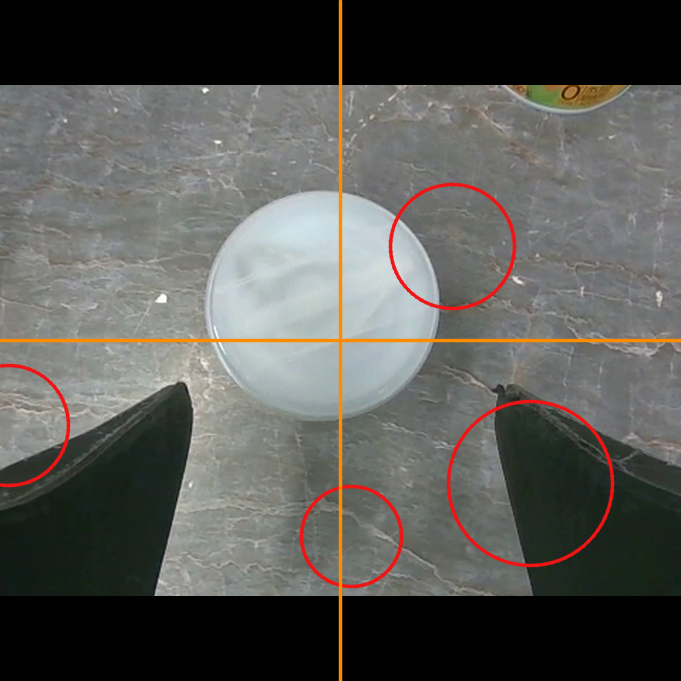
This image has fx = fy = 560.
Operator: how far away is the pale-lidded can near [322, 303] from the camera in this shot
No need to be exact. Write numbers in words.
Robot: One hundred sixty millimetres.
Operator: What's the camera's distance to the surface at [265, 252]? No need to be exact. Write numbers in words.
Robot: One hundred sixty-three millimetres.
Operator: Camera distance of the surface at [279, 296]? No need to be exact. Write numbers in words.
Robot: One hundred sixty-one millimetres.
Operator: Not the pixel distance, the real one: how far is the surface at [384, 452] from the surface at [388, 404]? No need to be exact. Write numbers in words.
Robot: Nineteen millimetres.
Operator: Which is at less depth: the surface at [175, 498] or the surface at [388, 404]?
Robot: The surface at [175, 498].
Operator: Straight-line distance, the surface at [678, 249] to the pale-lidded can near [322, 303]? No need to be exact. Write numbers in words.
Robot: One hundred sixty-seven millimetres.
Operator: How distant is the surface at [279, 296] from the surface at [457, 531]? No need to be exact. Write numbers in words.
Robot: One hundred twenty millimetres.
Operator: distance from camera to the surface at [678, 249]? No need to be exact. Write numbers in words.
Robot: Two hundred thirty-one millimetres.
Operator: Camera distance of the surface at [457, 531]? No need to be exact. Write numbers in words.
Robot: Two hundred fifteen millimetres.
